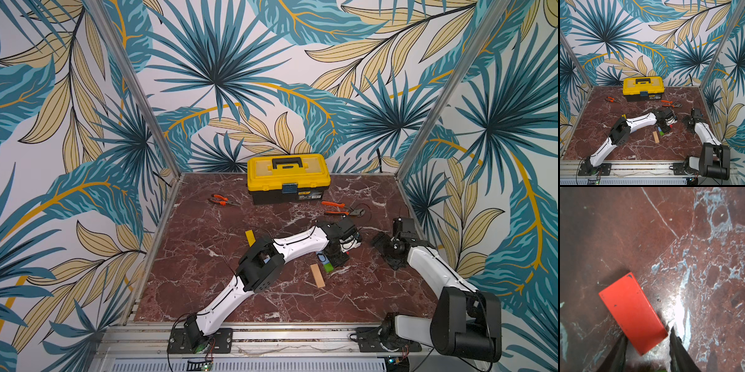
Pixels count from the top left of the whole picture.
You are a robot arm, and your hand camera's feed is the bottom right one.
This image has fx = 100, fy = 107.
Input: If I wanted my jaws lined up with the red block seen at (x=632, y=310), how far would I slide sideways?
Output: 0.5 inches left
